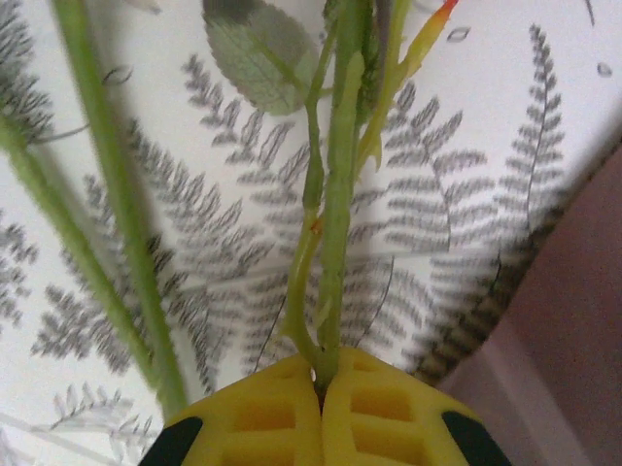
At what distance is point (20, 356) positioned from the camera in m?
0.106

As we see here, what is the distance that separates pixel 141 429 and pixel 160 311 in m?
0.041

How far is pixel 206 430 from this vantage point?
6.0 cm

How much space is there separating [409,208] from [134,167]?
2.57 inches

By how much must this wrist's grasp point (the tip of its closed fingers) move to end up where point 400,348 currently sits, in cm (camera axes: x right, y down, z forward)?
(2.1, -0.5, 0.4)

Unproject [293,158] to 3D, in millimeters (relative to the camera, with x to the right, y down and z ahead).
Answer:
(-5, -17, 86)

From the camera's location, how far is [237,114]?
0.084 metres

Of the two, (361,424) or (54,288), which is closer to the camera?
(361,424)

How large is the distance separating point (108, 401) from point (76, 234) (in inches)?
1.98

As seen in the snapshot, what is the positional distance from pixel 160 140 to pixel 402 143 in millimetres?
55

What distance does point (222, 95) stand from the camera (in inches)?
3.28

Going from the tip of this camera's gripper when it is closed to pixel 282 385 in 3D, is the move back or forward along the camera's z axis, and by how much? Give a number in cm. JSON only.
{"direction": "back", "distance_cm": 1.9}

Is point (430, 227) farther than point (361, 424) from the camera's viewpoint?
Yes

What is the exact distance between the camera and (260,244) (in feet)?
0.303

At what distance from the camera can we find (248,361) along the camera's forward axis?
102 millimetres

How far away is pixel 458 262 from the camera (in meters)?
0.091

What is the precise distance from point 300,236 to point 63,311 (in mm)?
68

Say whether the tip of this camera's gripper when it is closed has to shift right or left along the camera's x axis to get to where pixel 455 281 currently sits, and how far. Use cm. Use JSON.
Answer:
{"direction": "right", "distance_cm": 3.3}

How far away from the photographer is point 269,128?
0.278 ft

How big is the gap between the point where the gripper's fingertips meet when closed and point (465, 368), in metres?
0.038

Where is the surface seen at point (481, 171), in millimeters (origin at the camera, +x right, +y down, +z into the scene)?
(38, -14, 85)

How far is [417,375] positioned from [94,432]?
0.096 meters

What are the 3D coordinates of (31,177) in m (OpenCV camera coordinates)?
(-0.068, -0.014, 0.090)

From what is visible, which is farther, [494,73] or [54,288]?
[54,288]

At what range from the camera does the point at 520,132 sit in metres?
0.082
